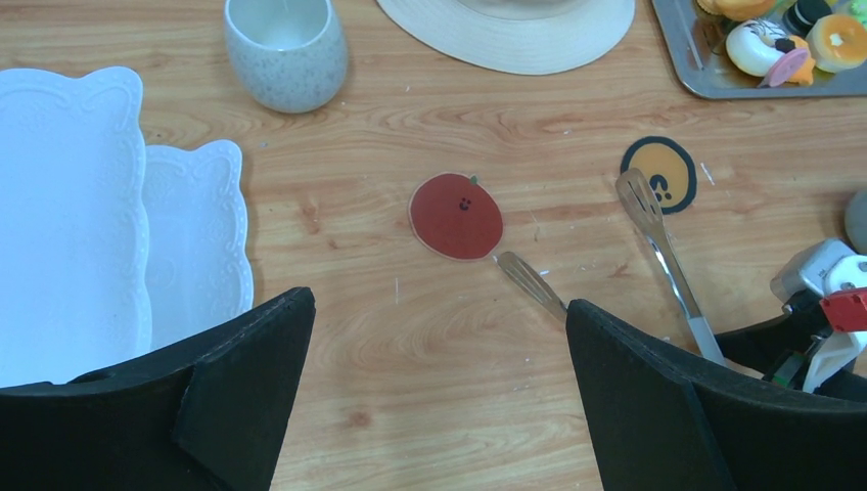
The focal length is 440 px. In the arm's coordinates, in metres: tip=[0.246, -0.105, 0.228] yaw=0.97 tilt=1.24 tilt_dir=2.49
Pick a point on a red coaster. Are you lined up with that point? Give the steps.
Red coaster: pixel (456, 219)
Going straight down, the gripper lands at: (399, 367)
Gap right in the image ≈ 0.044 m
Gap up in the image ≈ 0.130 m
Image right, in the arm's axes = (cos(yaw), sin(yaw)) = (cos(0.97), sin(0.97)) = (0.565, 0.825)
Image up, in the arm's axes = (-sin(yaw), cos(yaw)) = (-0.825, 0.565)
Move = gap right * image right + gap up * image up = 0.044 * (0.565, 0.825) + 0.130 * (-0.825, 0.565) = (-0.082, 0.110) m
Target = tip + move = (0.246, -0.105) + (-0.082, 0.110) = (0.164, 0.005) m
Distance to move = sqrt((-0.082)^2 + 0.110^2) = 0.137 m
Lined up (within 0.02 m)? 0.137 >= 0.02, so no
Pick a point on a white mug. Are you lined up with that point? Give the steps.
White mug: pixel (287, 50)
Going straight down, the gripper lands at: (399, 367)
Gap right in the image ≈ -0.099 m
Gap up in the image ≈ 0.211 m
Image right, in the arm's axes = (cos(yaw), sin(yaw)) = (cos(0.97), sin(0.97)) = (0.565, 0.825)
Image up, in the arm's axes = (-sin(yaw), cos(yaw)) = (-0.825, 0.565)
Move = gap right * image right + gap up * image up = -0.099 * (0.565, 0.825) + 0.211 * (-0.825, 0.565) = (-0.230, 0.038) m
Target = tip + move = (0.246, -0.105) + (-0.230, 0.038) = (0.016, -0.067) m
Distance to move = sqrt((-0.230)^2 + 0.038^2) = 0.233 m
Lined up (within 0.02 m)? 0.233 >= 0.02, so no
